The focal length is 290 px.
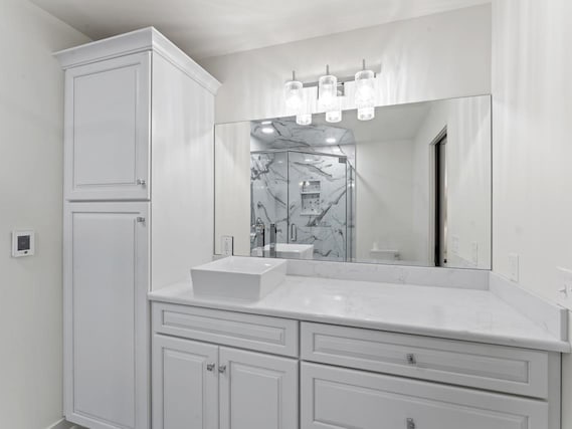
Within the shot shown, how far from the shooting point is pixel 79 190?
1.69 metres

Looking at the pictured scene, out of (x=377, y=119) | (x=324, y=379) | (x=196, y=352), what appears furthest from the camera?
(x=377, y=119)

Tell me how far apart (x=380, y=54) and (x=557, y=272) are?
1.43 meters

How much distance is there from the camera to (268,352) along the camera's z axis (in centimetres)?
127

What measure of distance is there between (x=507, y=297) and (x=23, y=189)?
247 centimetres

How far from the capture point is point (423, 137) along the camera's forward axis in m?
1.64

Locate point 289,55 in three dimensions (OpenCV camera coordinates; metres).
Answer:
(0.03, -1.05, 1.89)

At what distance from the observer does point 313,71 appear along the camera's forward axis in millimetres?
1839

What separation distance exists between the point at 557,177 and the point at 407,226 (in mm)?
793

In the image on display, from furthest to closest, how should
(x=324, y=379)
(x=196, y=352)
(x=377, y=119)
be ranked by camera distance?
(x=377, y=119) → (x=196, y=352) → (x=324, y=379)

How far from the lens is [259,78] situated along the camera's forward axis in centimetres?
196

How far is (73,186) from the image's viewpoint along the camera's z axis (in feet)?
5.60

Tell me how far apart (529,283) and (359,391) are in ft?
2.64

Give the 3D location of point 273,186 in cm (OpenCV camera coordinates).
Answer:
(-8, -19, 196)

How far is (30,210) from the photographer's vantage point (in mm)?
1609

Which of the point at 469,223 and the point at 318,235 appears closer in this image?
the point at 469,223

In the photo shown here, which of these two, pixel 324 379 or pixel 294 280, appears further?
pixel 294 280

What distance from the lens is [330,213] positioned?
182 cm

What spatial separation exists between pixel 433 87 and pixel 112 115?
1.79 metres

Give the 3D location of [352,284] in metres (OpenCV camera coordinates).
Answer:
(0.39, 0.41, 1.64)

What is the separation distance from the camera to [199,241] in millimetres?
1915

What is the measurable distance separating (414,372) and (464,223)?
2.90 ft
